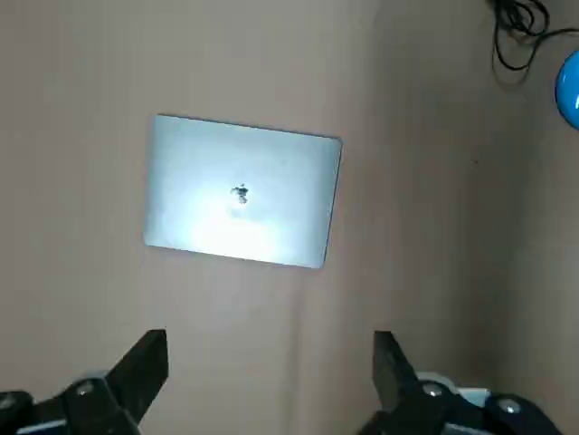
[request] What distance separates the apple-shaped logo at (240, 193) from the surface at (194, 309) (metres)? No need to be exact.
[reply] It's about 0.22 metres.
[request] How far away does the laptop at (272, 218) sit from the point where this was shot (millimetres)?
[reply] Somewhere near 584 millimetres.
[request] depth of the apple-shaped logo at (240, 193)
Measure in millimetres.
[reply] It's about 580 millimetres away.
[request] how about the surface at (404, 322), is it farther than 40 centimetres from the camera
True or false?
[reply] True
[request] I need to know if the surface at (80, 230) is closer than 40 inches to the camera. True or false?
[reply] True
